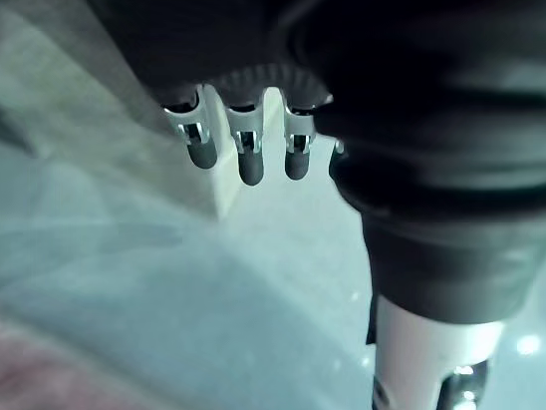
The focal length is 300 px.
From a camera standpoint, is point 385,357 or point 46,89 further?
point 46,89

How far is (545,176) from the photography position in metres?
0.06

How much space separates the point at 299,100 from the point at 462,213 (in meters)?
0.07

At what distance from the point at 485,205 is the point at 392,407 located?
0.08 metres

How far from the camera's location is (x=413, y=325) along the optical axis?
76 millimetres

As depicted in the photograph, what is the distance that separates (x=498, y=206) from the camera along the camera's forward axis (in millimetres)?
59

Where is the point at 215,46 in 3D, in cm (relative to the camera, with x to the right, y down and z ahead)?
(-1.5, -4.1, 8.1)

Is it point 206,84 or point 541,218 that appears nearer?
point 541,218

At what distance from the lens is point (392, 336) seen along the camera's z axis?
84 mm

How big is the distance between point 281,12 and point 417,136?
0.04 meters

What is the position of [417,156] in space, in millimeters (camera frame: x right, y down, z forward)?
(30, -10, 63)

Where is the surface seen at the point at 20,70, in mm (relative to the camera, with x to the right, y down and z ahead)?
(-133, -71, 167)

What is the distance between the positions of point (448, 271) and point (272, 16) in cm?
7.1

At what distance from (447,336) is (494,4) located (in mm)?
71

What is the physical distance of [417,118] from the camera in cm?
5.9

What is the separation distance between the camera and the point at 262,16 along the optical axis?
0.07 m

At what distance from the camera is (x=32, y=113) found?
0.20 metres

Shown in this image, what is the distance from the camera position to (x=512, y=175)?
60mm

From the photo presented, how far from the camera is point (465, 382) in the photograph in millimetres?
82

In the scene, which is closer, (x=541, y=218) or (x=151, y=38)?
(x=541, y=218)

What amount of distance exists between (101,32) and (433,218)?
153 millimetres

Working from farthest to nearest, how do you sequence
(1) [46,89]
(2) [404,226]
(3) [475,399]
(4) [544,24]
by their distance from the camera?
(1) [46,89] > (3) [475,399] > (2) [404,226] > (4) [544,24]

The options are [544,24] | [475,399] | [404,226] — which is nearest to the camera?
[544,24]
